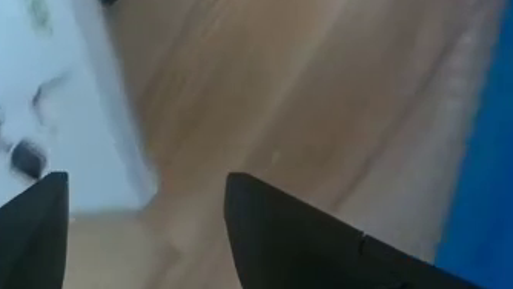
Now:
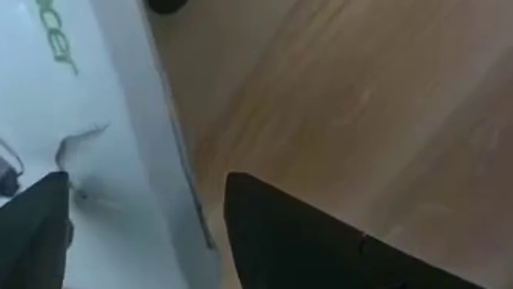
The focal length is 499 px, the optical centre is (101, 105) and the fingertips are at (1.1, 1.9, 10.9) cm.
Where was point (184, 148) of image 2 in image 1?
[129, 90]
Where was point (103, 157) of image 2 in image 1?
[74, 97]
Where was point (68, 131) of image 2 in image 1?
[43, 78]
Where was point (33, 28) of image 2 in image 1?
[17, 4]
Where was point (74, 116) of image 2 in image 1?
[52, 69]
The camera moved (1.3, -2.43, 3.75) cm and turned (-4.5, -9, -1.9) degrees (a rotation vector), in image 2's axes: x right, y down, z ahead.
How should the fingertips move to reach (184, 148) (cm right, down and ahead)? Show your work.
Match in image 1: (129, 90)
Lens distortion: small
Without the rotation = (129, 90) rotated by (4.5, 9, 1.9) degrees = (211, 52)
Shift in y = 52 - 148 = -96 px
Pixels from centre = 52 - 105 = -53 px
Depth = (focal length × move down - pixels from centre × move ahead) / shift = (499 × (-2.43) - (-53) × 3.75) / (-96) = (-1212.57 - (-198.75)) / (-96) = -1013.82 / (-96) = 10.6 cm
Right of the camera = (x - centre x) × depth / focal length = (184 - 101) × 10.6 / 499 = 1.8 cm
Down from the camera = (y - centre y) × depth / focal length = (148 - 105) × 10.6 / 499 = 0.9 cm
Offset = (right, down, depth) - fingertips = (1.8, 0.9, 10.6) - (1.1, 1.9, 10.9) = (0.7, -1.0, -0.3) cm
Between the fingers? maybe
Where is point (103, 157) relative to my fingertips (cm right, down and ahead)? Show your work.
Match in image 1: (74, 97)
Lens distortion: small
Without the rotation = (74, 97) rotated by (4.5, 9, 1.9) degrees = (154, 58)
Shift in y = 58 - 157 = -99 px
Pixels from centre = 58 - 105 = -47 px
Depth = (focal length × move down - pixels from centre × move ahead) / shift = (499 × (-2.43) - (-47) × 3.75) / (-99) = (-1212.57 - (-176.25)) / (-99) = -1036.32 / (-99) = 10.5 cm
Right of the camera = (x - centre x) × depth / focal length = (103 - 101) × 10.5 / 499 = 0.0 cm
Down from the camera = (y - centre y) × depth / focal length = (157 - 105) × 10.5 / 499 = 1.1 cm
Offset = (right, down, depth) - fingertips = (0.0, 1.1, 10.5) - (1.1, 1.9, 10.9) = (-1.1, -0.8, -0.4) cm
Between the fingers? yes
